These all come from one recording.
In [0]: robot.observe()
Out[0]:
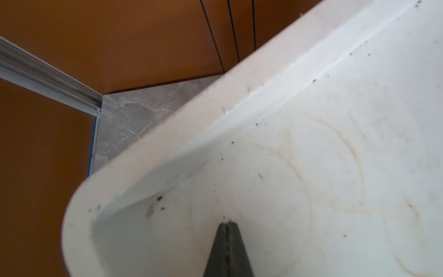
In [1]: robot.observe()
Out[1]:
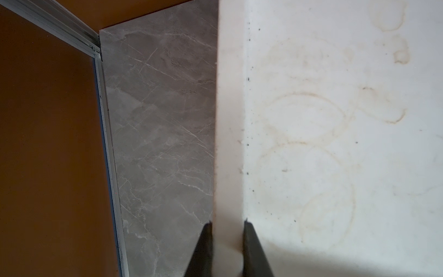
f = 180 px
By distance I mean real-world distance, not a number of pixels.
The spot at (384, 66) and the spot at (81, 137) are 49 cm apart.
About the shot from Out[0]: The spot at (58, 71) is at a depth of 39 cm.
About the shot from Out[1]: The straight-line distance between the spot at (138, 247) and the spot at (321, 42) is 44 cm.
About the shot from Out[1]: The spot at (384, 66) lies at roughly 11 cm from the camera.
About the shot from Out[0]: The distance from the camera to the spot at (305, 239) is 9 cm.
